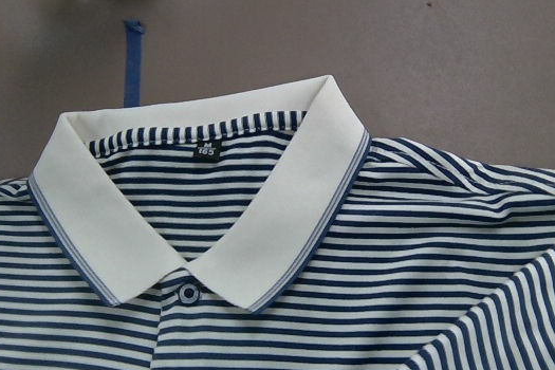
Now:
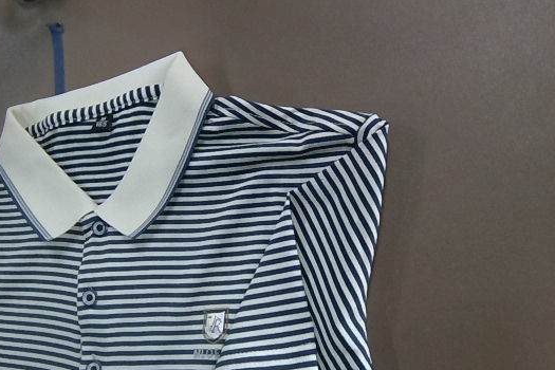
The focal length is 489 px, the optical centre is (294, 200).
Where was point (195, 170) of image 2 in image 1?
[343, 227]
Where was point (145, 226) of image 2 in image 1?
[269, 299]
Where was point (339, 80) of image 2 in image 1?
[535, 138]
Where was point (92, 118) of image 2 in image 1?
[190, 143]
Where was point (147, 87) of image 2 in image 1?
[280, 112]
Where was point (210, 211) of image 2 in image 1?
[362, 285]
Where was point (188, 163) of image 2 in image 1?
[335, 216]
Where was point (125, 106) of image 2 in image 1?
[244, 132]
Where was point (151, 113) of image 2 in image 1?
[284, 147]
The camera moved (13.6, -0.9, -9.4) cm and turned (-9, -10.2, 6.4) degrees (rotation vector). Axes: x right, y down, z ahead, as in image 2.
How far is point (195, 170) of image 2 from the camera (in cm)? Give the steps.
In image 1: (343, 227)
Lens distortion: small
With the camera's turn undone = (343, 227) rotated by (9, 10.2, -6.4) degrees = (432, 139)
Shift in x = 432 - 195 = 237 px
Pixels from centre = 432 - 294 = 138 px
Depth = (focal length × move right - pixels from centre × move ahead) / shift = (489 × 13.6 - 138 × (-9.4)) / 237 = (6650.4 - (-1297.2)) / 237 = 7947.6 / 237 = 33.5 cm
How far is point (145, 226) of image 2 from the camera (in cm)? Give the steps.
In image 1: (269, 299)
Lens distortion: small
With the camera's turn undone = (269, 299) rotated by (9, 10.2, -6.4) degrees = (363, 219)
Shift in x = 363 - 145 = 218 px
Pixels from centre = 363 - 294 = 69 px
Depth = (focal length × move right - pixels from centre × move ahead) / shift = (489 × 13.6 - 69 × (-9.4)) / 218 = (6650.4 - (-648.6)) / 218 = 7299 / 218 = 33.5 cm
